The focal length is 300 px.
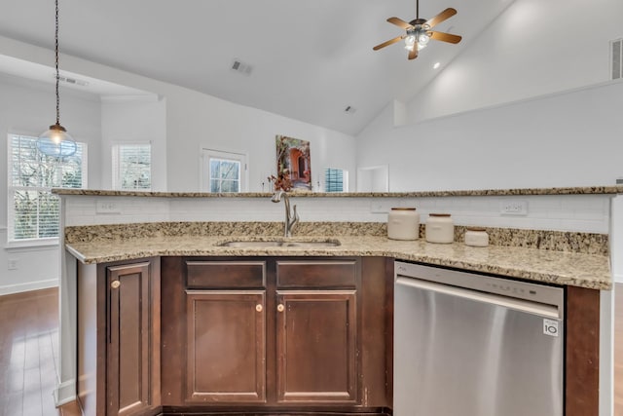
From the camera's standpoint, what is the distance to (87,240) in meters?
1.71

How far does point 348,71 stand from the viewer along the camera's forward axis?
5.00 meters

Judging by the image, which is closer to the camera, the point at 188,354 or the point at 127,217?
the point at 188,354

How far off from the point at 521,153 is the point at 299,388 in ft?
17.1

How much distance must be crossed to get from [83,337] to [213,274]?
77 centimetres

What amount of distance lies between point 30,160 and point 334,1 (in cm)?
451

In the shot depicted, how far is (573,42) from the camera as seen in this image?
182 inches

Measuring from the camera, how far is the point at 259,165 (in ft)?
17.2

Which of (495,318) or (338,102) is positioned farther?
(338,102)

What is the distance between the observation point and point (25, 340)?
2438mm

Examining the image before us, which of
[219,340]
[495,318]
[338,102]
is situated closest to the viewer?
[495,318]

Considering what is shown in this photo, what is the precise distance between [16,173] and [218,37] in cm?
321

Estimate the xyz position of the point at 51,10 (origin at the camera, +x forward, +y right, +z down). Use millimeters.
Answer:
(2846, -2508, -1904)

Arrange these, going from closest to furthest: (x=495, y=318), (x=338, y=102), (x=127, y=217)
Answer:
(x=495, y=318)
(x=127, y=217)
(x=338, y=102)

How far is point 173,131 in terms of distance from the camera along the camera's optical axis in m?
4.16

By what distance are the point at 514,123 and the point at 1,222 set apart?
759 cm

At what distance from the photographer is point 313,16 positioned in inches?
149

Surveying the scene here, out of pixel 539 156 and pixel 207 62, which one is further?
pixel 539 156

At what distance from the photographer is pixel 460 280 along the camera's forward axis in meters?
1.18

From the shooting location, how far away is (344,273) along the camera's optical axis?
145cm

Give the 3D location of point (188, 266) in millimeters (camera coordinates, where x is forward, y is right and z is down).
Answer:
(1459, -608, 288)

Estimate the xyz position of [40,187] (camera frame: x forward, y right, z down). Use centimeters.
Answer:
(406, -373, -28)

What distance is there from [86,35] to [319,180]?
434cm
